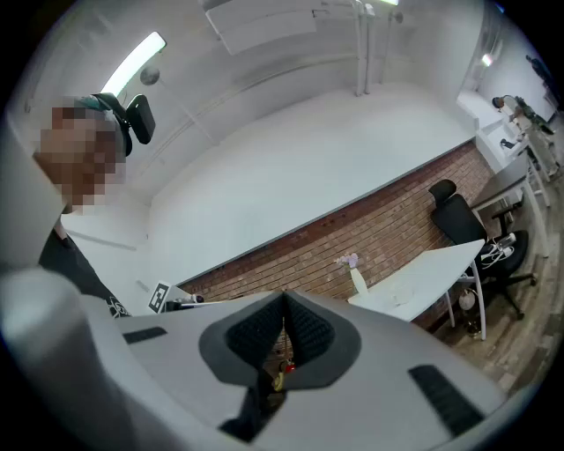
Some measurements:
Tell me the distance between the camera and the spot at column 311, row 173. ~1.15 meters.
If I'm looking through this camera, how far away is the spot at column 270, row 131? ~1.47 meters.
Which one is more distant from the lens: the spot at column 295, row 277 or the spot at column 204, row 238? The spot at column 204, row 238.
